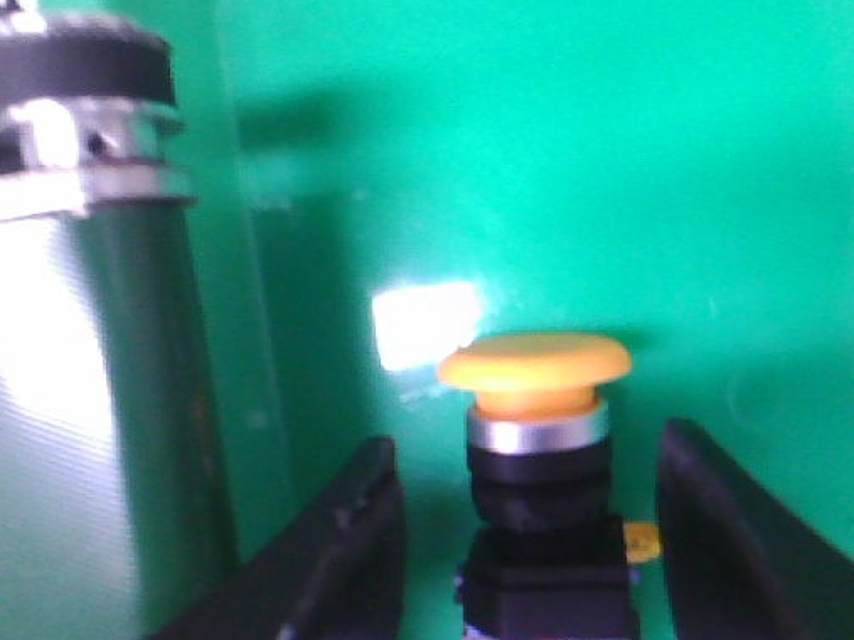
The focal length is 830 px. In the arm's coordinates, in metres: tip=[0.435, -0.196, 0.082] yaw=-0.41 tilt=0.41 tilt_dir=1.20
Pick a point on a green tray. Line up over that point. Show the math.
Green tray: pixel (738, 130)
Going straight down, the gripper lands at: (545, 452)
Error right in the image ≈ 0.045 m
Error up in the image ≈ 0.065 m
Image right, in the arm's axes = (cos(yaw), sin(yaw)) = (cos(-0.41), sin(-0.41)) = (0.917, -0.399)
Image up, in the arm's axes = (-sin(yaw), cos(yaw)) = (0.399, 0.917)
Move = error right · image right + error up · image up = 0.045 · (0.917, -0.399) + 0.065 · (0.399, 0.917) = (0.067, 0.042) m
Target = tip + move = (0.435, -0.196) + (0.067, 0.042) = (0.502, -0.154) m
Length of the move = √(0.067² + 0.042²) = 0.079 m
Already lined up (within 0.02 m)? 0.079 ≥ 0.02, so no
